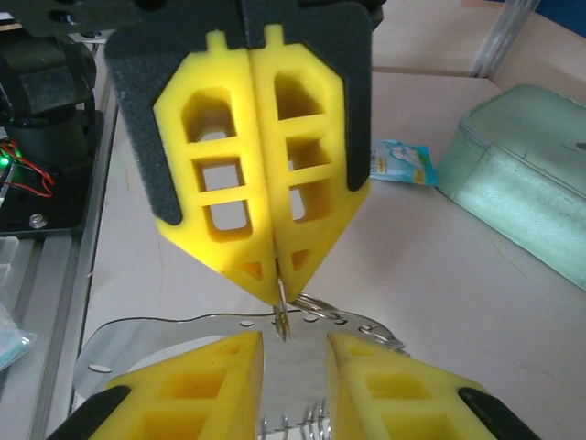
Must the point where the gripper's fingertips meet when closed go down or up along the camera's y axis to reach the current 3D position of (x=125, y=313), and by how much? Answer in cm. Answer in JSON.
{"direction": "down", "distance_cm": 4.0}

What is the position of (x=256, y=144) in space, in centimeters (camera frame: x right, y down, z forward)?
(-0.7, -1.6, 7.7)

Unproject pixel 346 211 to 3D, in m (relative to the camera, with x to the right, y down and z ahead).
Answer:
(0.014, -0.002, 0.089)

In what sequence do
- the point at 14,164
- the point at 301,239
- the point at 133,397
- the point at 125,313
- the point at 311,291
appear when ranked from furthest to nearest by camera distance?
the point at 14,164
the point at 311,291
the point at 125,313
the point at 301,239
the point at 133,397

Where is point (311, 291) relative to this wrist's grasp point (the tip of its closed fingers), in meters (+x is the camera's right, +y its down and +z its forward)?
(0.017, 0.031, 0.229)

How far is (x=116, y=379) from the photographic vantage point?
6.7 centimetres

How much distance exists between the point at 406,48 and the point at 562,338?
59.8 cm

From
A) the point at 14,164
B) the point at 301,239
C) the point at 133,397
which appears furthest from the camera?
the point at 14,164

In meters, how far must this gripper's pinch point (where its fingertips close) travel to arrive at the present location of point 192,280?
0.235

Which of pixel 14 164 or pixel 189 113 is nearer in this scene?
pixel 189 113

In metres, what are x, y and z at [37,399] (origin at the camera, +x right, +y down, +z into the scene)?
(-0.167, 0.118, 0.234)

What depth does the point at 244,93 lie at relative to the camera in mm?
73

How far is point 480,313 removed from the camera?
0.335m

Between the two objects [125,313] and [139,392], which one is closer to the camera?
[139,392]

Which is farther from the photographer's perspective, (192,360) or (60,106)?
(60,106)

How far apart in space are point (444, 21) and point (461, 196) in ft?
1.497

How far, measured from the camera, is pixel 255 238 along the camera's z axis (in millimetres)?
86

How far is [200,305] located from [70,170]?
194 mm

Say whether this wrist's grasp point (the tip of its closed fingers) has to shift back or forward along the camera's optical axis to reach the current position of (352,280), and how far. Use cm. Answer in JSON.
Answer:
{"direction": "forward", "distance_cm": 24.4}

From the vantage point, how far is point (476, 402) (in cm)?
6.0

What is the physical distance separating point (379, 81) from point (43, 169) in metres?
0.550

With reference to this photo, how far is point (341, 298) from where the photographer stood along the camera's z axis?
0.323m

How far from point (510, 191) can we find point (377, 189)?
14.1cm

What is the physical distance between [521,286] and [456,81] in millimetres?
502

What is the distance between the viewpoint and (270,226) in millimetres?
85

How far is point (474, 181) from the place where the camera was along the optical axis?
1.344ft

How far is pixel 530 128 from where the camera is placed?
16.54 inches
